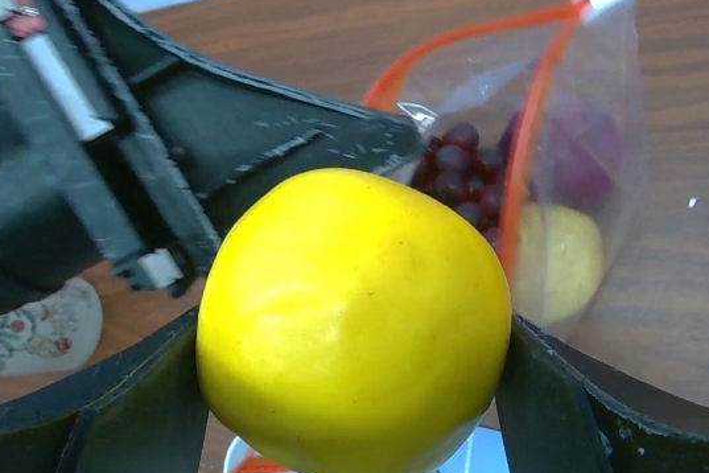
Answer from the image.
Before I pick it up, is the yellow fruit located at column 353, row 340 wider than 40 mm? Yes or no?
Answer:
yes
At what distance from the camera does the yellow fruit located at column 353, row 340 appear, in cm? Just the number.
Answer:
9.8
